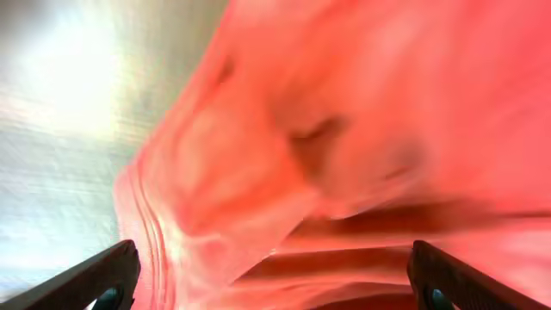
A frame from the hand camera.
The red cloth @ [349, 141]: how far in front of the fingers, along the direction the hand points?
75 millimetres forward.

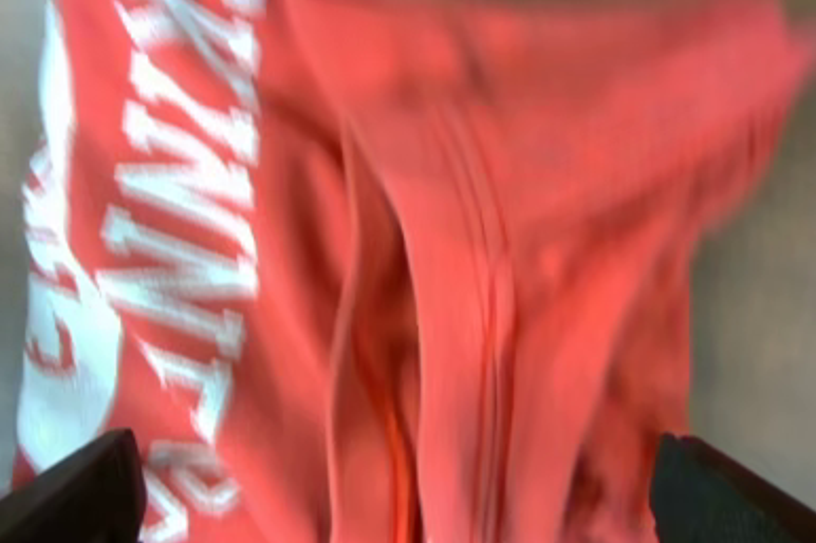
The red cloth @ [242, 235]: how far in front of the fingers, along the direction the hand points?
103 millimetres forward.

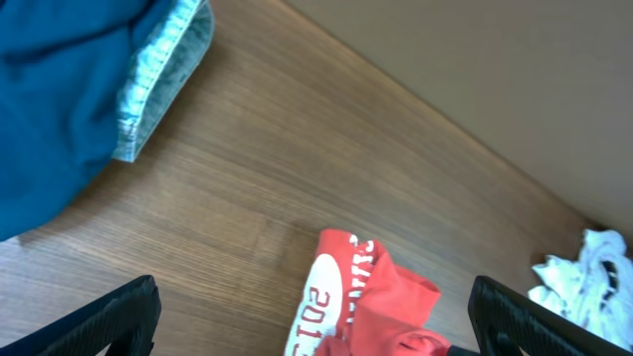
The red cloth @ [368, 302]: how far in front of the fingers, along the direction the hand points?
171 millimetres forward.

